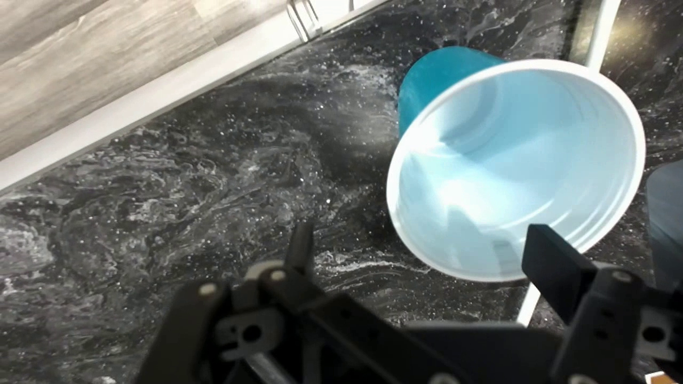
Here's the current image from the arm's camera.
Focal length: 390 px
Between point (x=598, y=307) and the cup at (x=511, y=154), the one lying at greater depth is the cup at (x=511, y=154).
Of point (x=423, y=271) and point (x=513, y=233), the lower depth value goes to point (x=513, y=233).
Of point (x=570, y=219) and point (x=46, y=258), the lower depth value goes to point (x=570, y=219).
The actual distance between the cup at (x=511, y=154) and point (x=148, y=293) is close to 0.314 metres.
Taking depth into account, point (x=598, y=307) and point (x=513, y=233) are 0.126 metres apart.
